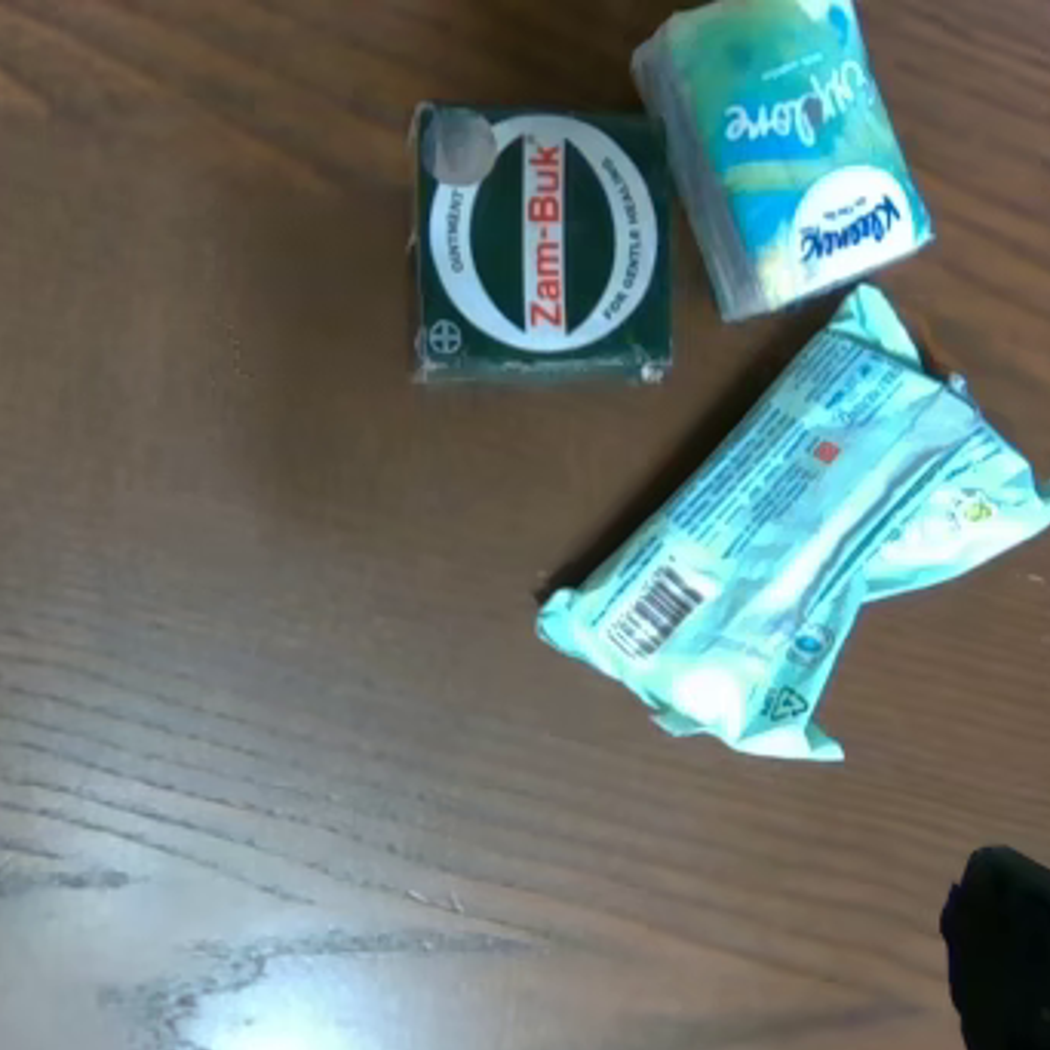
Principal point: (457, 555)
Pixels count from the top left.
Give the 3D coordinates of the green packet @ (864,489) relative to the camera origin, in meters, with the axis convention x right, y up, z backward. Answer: [0.098, 0.016, -0.241]
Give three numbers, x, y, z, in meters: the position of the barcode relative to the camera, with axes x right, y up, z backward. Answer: [0.052, -0.011, -0.244]
